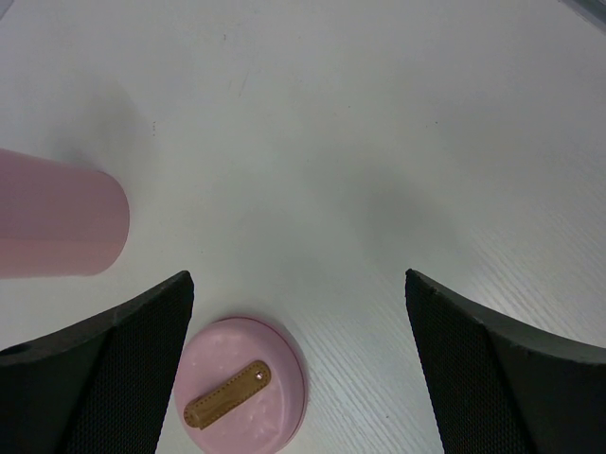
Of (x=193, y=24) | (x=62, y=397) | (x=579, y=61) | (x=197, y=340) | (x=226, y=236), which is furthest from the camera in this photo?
(x=193, y=24)

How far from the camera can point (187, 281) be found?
0.471 ft

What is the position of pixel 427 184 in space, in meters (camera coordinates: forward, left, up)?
(0.257, -0.088, 0.030)

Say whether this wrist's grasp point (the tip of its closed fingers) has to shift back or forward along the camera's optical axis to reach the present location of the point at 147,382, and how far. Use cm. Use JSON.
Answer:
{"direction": "back", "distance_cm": 4.4}

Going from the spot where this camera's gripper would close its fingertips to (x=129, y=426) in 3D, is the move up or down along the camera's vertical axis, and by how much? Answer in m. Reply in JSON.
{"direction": "down", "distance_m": 0.030}

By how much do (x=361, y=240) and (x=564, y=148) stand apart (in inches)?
5.58

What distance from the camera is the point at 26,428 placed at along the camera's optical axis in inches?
2.42

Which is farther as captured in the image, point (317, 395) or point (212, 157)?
point (212, 157)

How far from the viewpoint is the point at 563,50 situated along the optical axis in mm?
235

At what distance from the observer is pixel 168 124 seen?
34.2 cm

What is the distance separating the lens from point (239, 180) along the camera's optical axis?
0.310 meters

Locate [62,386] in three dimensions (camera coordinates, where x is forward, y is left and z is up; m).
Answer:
(0.069, 0.045, -0.030)

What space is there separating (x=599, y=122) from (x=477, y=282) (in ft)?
0.402

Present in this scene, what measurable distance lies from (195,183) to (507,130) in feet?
0.805

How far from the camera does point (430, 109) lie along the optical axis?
0.855 feet

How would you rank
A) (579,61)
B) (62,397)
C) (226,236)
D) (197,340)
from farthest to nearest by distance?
(226,236) → (197,340) → (579,61) → (62,397)

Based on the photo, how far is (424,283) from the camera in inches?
5.01

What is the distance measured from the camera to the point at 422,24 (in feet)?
0.879

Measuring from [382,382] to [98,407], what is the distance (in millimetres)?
214

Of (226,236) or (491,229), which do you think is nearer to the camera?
(491,229)

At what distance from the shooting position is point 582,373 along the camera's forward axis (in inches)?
2.16

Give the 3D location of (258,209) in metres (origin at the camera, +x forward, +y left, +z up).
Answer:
(0.301, 0.035, 0.015)

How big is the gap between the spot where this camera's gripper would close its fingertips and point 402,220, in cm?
13.6

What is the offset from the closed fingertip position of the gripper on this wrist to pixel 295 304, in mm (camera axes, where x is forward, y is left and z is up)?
(134, 2, -38)

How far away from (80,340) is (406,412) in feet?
0.755

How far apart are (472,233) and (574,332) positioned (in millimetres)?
82

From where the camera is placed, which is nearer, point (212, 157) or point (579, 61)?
point (579, 61)
